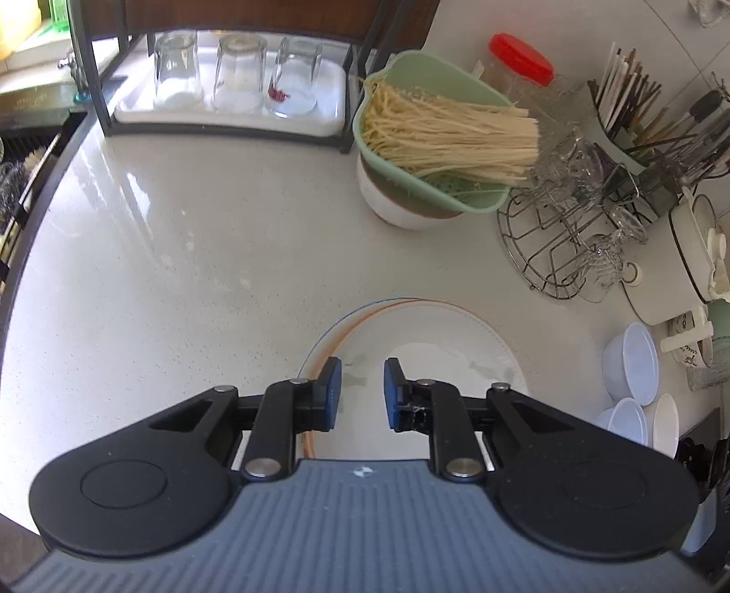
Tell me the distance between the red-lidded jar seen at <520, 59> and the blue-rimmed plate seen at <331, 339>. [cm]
36.8 centimeters.
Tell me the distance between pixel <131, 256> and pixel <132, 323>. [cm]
6.1 centimeters.
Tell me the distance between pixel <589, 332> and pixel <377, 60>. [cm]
41.0 centimeters.
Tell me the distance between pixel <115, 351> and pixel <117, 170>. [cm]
18.5 centimeters.
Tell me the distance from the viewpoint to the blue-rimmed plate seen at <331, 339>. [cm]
23.4 centimeters.
